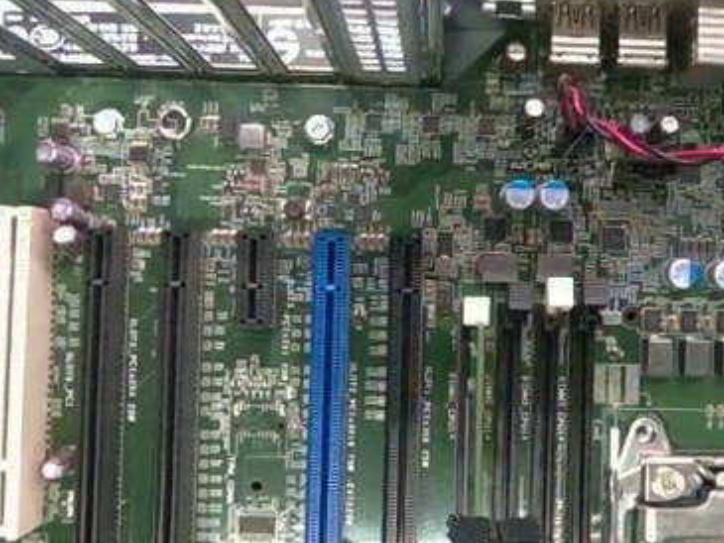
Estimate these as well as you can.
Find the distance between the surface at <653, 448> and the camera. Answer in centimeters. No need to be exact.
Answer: about 21 cm
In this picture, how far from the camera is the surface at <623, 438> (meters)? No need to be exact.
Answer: about 0.21 m
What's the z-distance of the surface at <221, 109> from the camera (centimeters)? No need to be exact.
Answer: about 22 cm
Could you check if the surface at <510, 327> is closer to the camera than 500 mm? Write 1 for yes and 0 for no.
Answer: 1
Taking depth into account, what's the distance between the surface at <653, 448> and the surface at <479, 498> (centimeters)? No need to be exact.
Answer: about 5 cm
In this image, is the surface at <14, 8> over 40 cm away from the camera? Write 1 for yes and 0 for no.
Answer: 0
